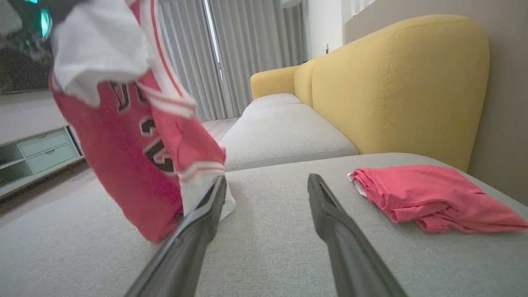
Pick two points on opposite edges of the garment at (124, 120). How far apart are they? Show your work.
True size ≈ 12.9 cm
Edge pixels: (80, 140), (187, 92)
Size in the image = √((187 − 80)² + (140 − 92)²) = 117 px
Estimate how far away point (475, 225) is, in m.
0.229
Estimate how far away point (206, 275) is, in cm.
23.4
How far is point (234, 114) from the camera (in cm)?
378.8
